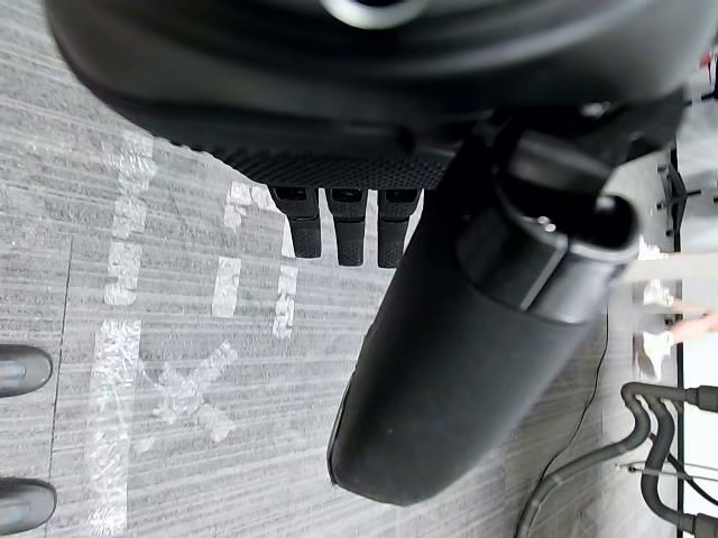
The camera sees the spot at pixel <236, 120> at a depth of 0.048 metres.
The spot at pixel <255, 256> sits 0.642 metres from the camera.
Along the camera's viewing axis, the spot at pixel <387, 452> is 0.064 metres out.
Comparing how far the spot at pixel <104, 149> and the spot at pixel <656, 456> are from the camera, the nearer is the spot at pixel <104, 149>.
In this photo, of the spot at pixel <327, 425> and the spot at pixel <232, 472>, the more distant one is the spot at pixel <327, 425>.
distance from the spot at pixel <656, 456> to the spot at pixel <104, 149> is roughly 1.504 metres
